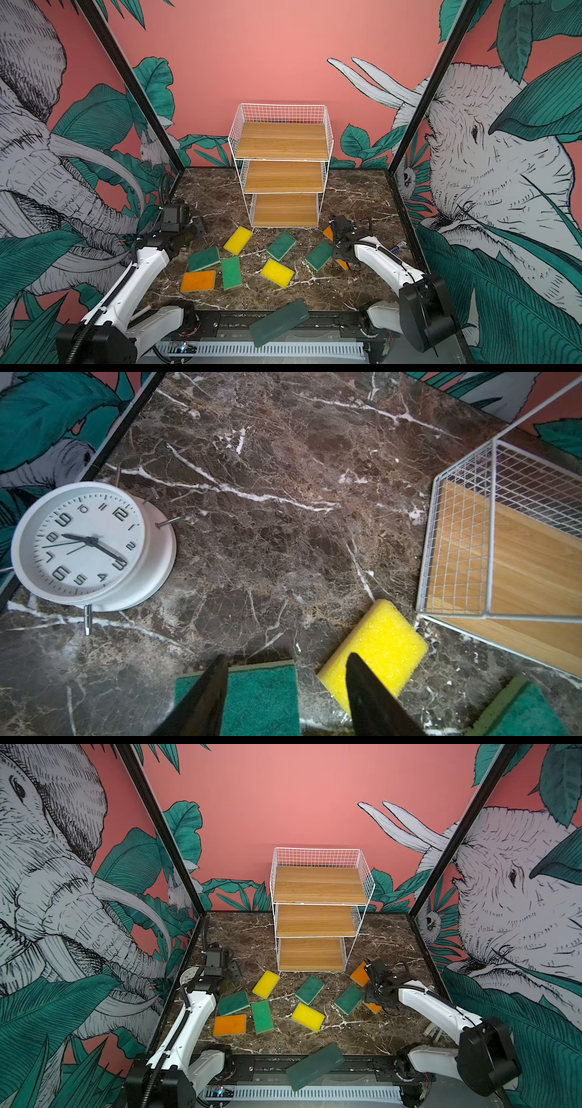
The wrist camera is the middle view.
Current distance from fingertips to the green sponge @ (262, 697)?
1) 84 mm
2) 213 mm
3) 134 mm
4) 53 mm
3

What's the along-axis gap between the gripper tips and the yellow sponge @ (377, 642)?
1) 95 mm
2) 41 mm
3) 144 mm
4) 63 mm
1

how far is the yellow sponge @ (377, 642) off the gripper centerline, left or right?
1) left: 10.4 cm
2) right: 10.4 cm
2

